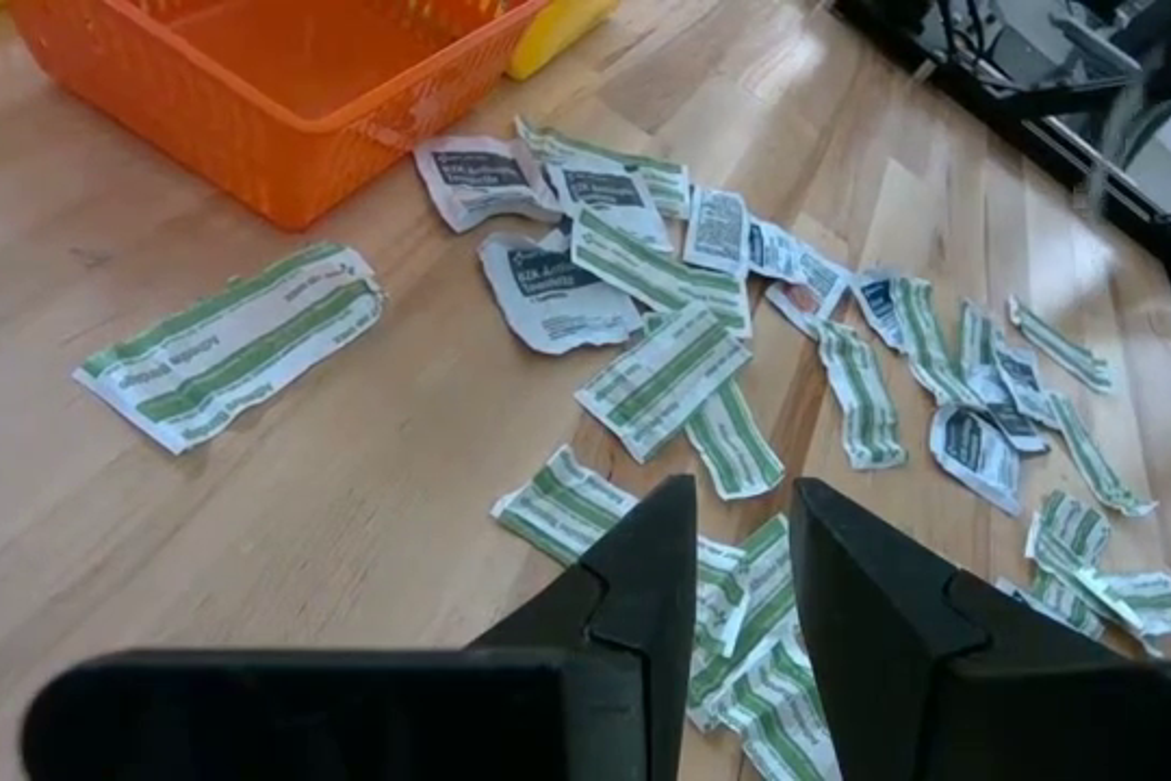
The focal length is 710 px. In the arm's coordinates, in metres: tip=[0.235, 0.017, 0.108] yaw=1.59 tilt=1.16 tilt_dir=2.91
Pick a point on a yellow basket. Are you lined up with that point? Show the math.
Yellow basket: at (560, 33)
Spot straight below the gripper: (515, 722)
Offset right in the image ~ -0.041 m, ignoring height (the point only appears right of the landing spot because of the viewpoint)
Offset up in the image ~ 0.293 m
Image right, in the arm's axes = (cos(yaw), sin(yaw)) = (cos(1.59), sin(1.59)) = (-0.019, 1.000)
Image up, in the arm's axes = (-sin(yaw), cos(yaw)) = (-1.000, -0.019)
Move = offset right * image right + offset up * image up = -0.041 * (-0.019, 1.000) + 0.293 * (-1.000, -0.019) = (-0.292, -0.047) m
Target = tip + move = (0.235, 0.017) + (-0.292, -0.047) = (-0.057, -0.030) m
Distance to move = sqrt((-0.292)**2 + (-0.047)**2) = 0.296 m
Lined up (within 0.02 m)? 0.296 >= 0.02, so no
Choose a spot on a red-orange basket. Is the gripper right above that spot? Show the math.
Red-orange basket: at (248, 94)
Spot straight below the gripper: (515, 722)
Offset right in the image ~ -0.113 m
Offset up in the image ~ 0.117 m
Image right, in the arm's axes = (cos(yaw), sin(yaw)) = (cos(1.59), sin(1.59)) = (-0.019, 1.000)
Image up, in the arm's axes = (-sin(yaw), cos(yaw)) = (-1.000, -0.019)
Move = offset right * image right + offset up * image up = -0.113 * (-0.019, 1.000) + 0.117 * (-1.000, -0.019) = (-0.115, -0.115) m
Target = tip + move = (0.235, 0.017) + (-0.115, -0.115) = (0.120, -0.098) m
Distance to move = sqrt((-0.115)**2 + (-0.115)**2) = 0.163 m
Lined up (within 0.02 m)? 0.163 >= 0.02, so no
